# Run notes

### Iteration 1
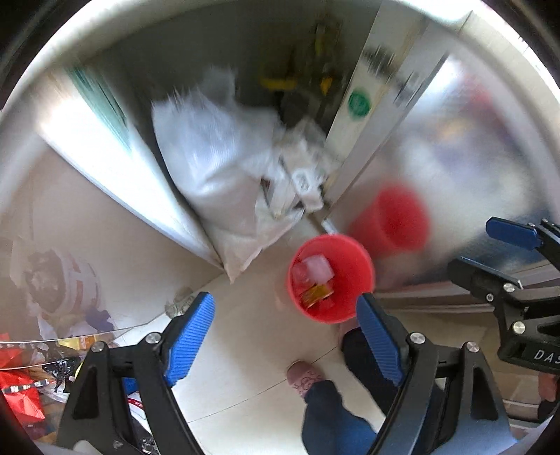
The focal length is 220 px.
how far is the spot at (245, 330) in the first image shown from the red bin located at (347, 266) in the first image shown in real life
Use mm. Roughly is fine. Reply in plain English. Straight line: 393 mm.

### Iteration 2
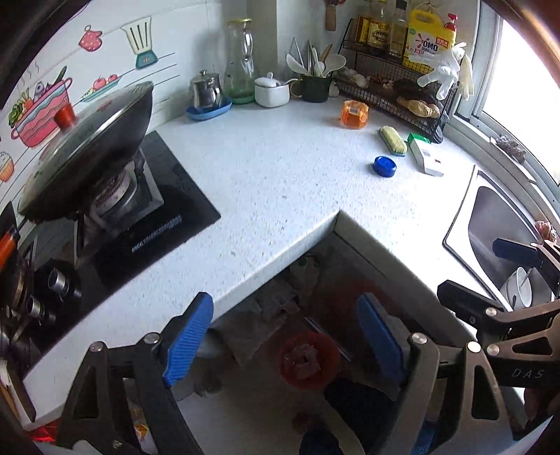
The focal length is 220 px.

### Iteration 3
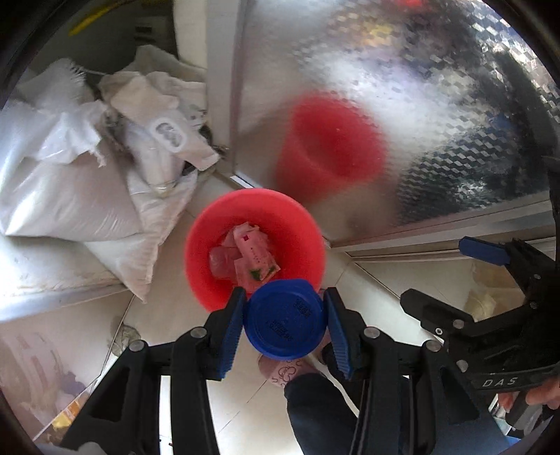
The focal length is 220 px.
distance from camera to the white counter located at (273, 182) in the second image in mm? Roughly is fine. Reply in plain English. It's about 320 mm away.
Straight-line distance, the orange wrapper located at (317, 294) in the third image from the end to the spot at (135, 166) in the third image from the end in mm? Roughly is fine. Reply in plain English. Around 605 mm, point to point.
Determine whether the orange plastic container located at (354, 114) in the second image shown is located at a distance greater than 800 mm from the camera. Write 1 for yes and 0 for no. 0
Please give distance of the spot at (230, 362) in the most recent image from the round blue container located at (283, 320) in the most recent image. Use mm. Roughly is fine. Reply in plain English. Estimated: 35 mm.
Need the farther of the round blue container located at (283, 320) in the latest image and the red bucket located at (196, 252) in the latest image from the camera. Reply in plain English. The red bucket is further away.
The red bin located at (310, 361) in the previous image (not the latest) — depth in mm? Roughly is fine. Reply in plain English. Maybe 770 mm.
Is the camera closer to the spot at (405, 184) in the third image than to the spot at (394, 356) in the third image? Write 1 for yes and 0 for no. 0
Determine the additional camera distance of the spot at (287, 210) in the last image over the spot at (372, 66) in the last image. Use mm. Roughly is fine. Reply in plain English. 245 mm, approximately.
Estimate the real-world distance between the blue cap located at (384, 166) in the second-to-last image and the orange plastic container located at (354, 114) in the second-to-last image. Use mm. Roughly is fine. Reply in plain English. It comes to 171 mm.
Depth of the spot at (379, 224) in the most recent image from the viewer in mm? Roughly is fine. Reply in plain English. Around 315 mm.
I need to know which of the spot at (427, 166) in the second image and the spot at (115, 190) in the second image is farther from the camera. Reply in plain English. The farther one is the spot at (427, 166) in the second image.
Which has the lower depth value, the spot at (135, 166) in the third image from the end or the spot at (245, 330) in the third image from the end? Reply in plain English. Going with the spot at (135, 166) in the third image from the end.
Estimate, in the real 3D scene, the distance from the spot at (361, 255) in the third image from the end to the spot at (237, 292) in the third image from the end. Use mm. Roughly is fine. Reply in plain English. 419 mm or so.
